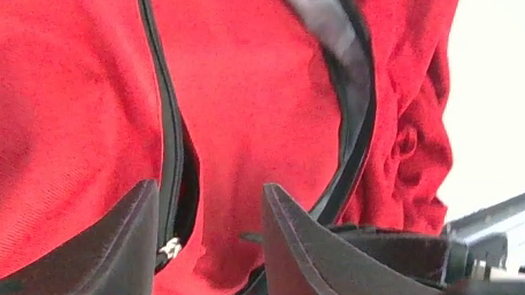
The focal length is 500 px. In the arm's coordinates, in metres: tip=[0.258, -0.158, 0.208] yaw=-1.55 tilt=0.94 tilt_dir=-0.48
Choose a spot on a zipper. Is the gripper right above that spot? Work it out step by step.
Zipper: at (171, 164)
Where the gripper would land: (108, 156)
Error right in the image ≈ 0.024 m
Error up in the image ≈ -0.004 m
Image right, in the arm's axes = (cos(yaw), sin(yaw)) = (cos(-1.55), sin(-1.55)) = (0.021, -1.000)
Image up, in the arm's axes = (-sin(yaw), cos(yaw)) = (1.000, 0.021)
Move = error right × image right + error up × image up = 0.024 × (0.021, -1.000) + (-0.004) × (1.000, 0.021) = (-0.003, -0.024) m
Target = tip + move = (0.258, -0.158) + (-0.003, -0.024) = (0.255, -0.182) m
Length of the move = √((-0.003)² + (-0.024)²) = 0.024 m
Lined up (within 0.02 m)? 0.024 ≥ 0.02, so no
